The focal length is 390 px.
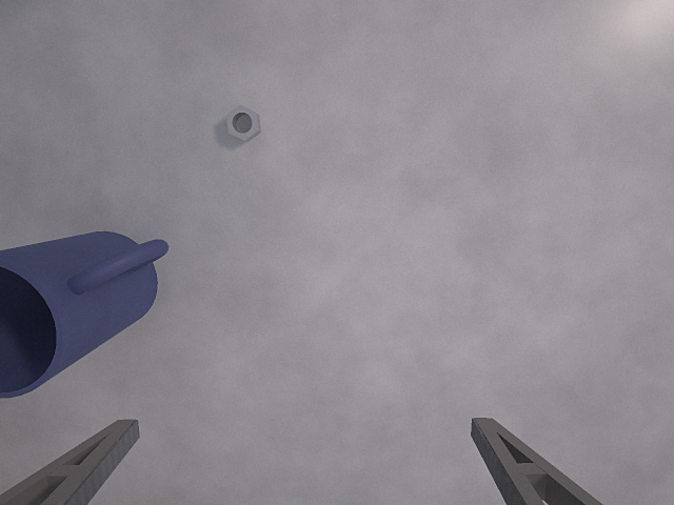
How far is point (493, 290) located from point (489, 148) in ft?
0.323

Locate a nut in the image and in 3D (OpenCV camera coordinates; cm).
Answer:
(236,116), at (-6.5, -8.8, 25.6)

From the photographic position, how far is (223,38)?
25.4cm

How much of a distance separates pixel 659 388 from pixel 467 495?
16.4 centimetres

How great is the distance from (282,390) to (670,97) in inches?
13.03

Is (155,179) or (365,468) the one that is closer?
(155,179)

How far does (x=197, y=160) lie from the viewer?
0.878 ft

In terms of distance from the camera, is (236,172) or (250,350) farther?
(250,350)

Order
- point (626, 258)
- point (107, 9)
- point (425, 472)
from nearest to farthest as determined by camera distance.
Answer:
point (107, 9), point (626, 258), point (425, 472)

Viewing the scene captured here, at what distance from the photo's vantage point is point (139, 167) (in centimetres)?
26.9

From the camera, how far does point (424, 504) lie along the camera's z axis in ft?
1.021

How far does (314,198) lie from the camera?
10.67 inches

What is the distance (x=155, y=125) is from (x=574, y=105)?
0.277 m

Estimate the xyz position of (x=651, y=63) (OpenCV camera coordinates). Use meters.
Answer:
(0.202, -0.121, 0.253)

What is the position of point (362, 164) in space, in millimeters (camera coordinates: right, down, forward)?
(17, -59, 267)

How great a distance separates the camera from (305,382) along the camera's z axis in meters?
0.295

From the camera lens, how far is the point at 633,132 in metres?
0.261

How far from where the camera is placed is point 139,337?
0.290 meters

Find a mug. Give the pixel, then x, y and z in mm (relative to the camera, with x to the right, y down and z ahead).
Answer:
(68, 302), at (-131, 24, 193)
